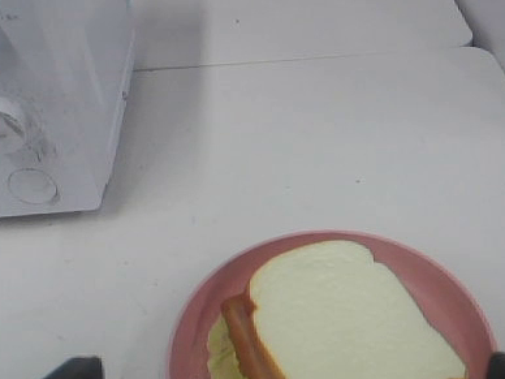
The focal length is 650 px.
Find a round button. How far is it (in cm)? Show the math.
Position in the image: (34, 186)
Endpoints: (8, 186), (56, 186)
Span in the image = 56 − 8 = 48 px
Real span ≈ 3.6 cm
Depth = focal length × real span / span in the image = 650 × 3.6 / 48 = 48.8 cm
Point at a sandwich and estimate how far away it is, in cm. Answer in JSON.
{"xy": [326, 348], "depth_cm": 38.4}
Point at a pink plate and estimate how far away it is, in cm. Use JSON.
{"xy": [441, 297], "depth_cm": 45.1}
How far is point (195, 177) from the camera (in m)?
0.585
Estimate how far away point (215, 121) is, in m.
0.646
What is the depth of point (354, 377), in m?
0.370
